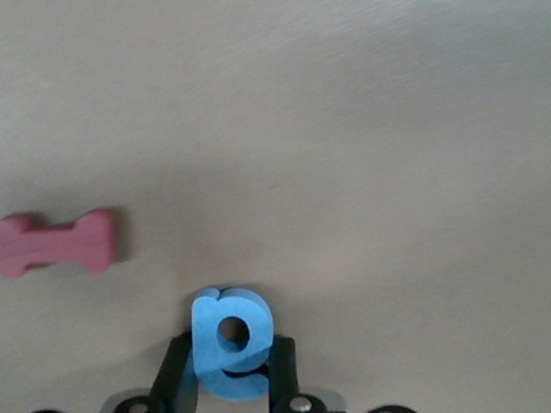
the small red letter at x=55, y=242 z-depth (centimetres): 14.2
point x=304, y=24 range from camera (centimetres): 14.4
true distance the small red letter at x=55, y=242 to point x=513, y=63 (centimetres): 14.4
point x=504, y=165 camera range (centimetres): 15.9
